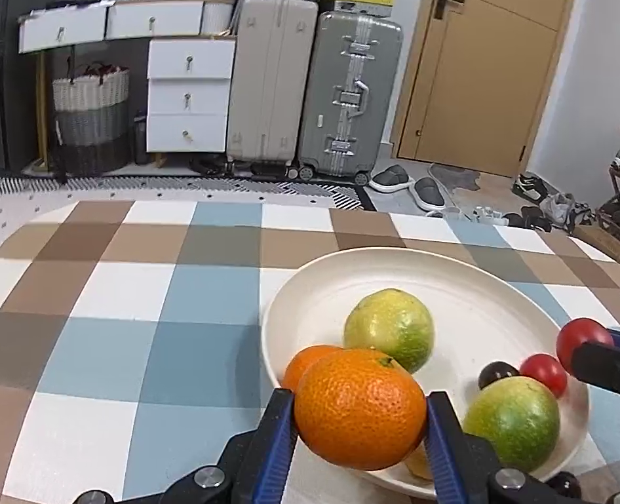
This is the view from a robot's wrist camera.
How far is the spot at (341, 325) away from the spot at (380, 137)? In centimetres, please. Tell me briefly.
150.7 cm or so.
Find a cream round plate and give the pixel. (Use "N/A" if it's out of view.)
(476, 305)
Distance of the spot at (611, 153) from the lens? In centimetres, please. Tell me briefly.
About 157.4 cm.
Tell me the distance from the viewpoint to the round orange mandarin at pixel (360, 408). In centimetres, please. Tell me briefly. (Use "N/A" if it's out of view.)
About 9.8 cm from the camera.
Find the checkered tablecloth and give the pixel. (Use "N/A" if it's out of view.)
(109, 345)
